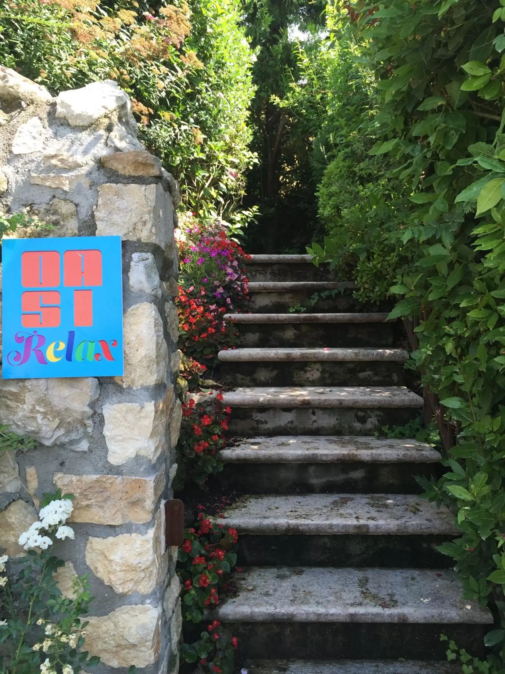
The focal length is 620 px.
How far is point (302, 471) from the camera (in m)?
2.72
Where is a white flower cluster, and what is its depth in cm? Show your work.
Position in the image: (48, 525)
Endpoints: (24, 548), (71, 503)
Span in pixels = sqrt((71 - 24)^2 + (548 - 503)^2) = 65 px
True span: about 18.2 cm
Distance = focal length * true span / span in pixels = 620 * 18.2 / 65 = 173.6 cm
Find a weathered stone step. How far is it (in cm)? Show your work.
Position in the image: (351, 597)
Endpoints: (219, 605), (490, 613)
Span in pixels = sqrt((490 - 219)^2 + (613 - 605)^2) = 271 px
True span: about 97.8 cm
Distance = focal length * true span / span in pixels = 620 * 97.8 / 271 = 223.7 cm
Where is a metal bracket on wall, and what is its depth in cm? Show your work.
Position in the image: (174, 523)
Endpoints: (173, 544), (174, 499)
Span in pixels = sqrt((174 - 173)^2 + (544 - 499)^2) = 45 px
True span: about 14.5 cm
Distance = focal length * true span / span in pixels = 620 * 14.5 / 45 = 199.8 cm
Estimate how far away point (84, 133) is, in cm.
182.3
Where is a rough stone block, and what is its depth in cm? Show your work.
Position in the image: (112, 497)
Endpoints: (56, 485), (157, 499)
Span in pixels = sqrt((157 - 56)^2 + (499 - 485)^2) = 102 px
True span: about 29.5 cm
Distance = focal length * true span / span in pixels = 620 * 29.5 / 102 = 179.3 cm
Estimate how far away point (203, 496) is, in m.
2.67
